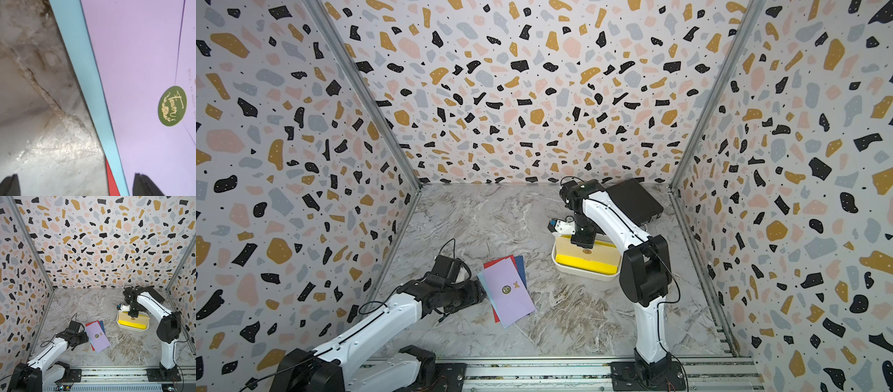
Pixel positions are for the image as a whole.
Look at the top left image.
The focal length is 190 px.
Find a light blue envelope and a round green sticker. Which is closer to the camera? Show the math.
Light blue envelope: pixel (67, 3), depth: about 11.6 cm
Round green sticker: pixel (172, 106), depth: about 16.1 cm
Compare the depths: 11.6 < 16.1
Answer: light blue envelope
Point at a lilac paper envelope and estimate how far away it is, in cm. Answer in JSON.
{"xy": [146, 32], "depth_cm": 13.9}
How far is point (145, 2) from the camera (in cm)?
13.5
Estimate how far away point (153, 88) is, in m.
0.15
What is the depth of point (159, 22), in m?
0.14
